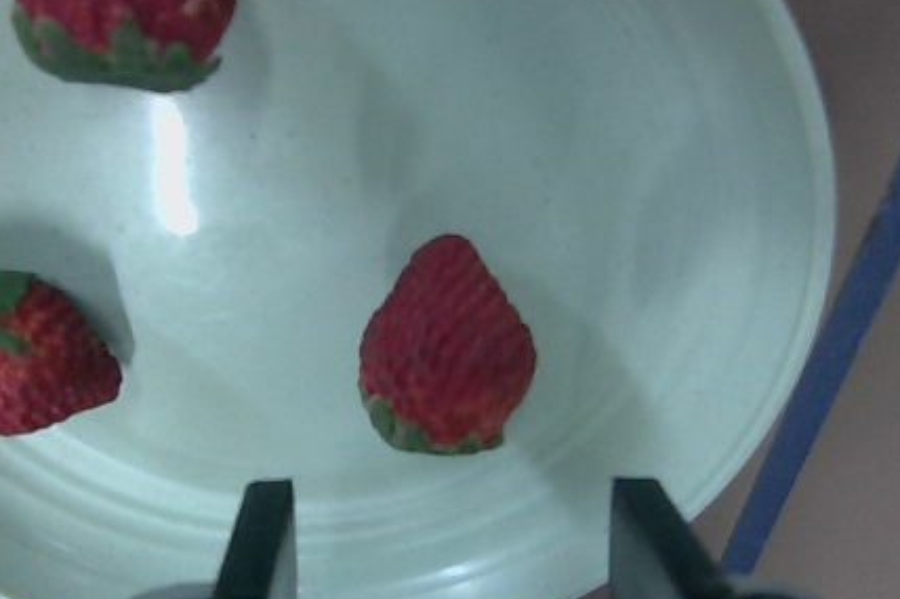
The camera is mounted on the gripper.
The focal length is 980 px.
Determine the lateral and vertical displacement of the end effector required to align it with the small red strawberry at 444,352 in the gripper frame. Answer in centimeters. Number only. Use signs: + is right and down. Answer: -0.1, -2.2
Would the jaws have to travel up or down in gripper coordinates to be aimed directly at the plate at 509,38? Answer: up
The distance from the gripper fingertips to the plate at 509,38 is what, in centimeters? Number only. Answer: 8.0
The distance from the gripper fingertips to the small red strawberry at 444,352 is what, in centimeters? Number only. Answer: 3.3
